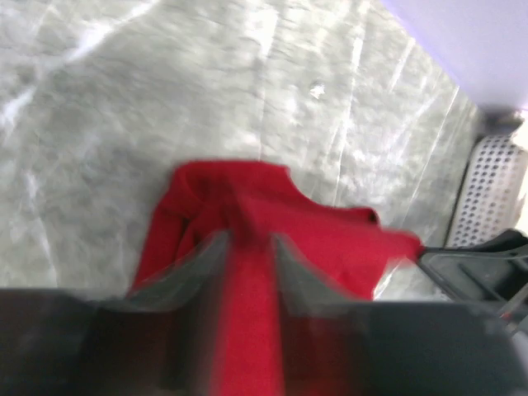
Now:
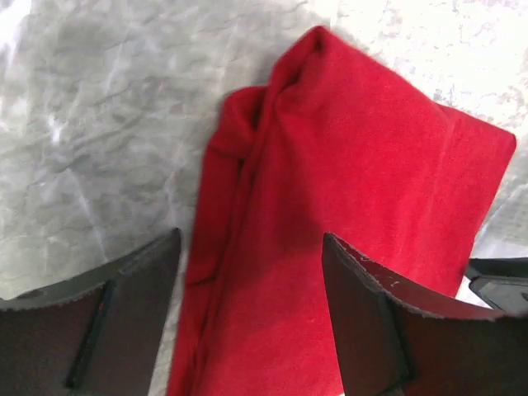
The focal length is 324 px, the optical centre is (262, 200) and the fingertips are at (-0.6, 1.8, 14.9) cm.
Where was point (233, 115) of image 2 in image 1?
[181, 184]
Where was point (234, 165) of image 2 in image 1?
[179, 222]
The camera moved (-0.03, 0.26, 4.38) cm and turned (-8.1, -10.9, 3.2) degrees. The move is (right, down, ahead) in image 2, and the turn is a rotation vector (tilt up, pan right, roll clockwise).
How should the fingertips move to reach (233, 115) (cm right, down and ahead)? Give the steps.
Match in image 1: (181, 184)
Lens distortion: small
Corrected for the turn = (181, 184) rotated by (8.1, 10.9, -3.2) degrees = (242, 141)
Disparity in y = 141 - 115 = 26 px
Pixels from centre = 141 - 200 = -59 px
Depth = (focal length * move down - pixels from centre * move ahead) / disparity = (324 * 0.26 - (-59) * 4.38) / 26 = (84.24 - (-258.42)) / 26 = 342.66 / 26 = 13.2 cm
Right of the camera = (x - centre x) * depth / focal length = (233 - 262) * 13.2 / 324 = -1.2 cm
Down from the camera = (y - centre y) * depth / focal length = (115 - 200) * 13.2 / 324 = -3.5 cm
From the fingertips = (right, down, depth) - fingertips = (-1.2, -3.5, 13.2) - (-0.6, 1.8, 14.9) = (-0.6, -5.3, -1.7) cm
Between the fingers? no
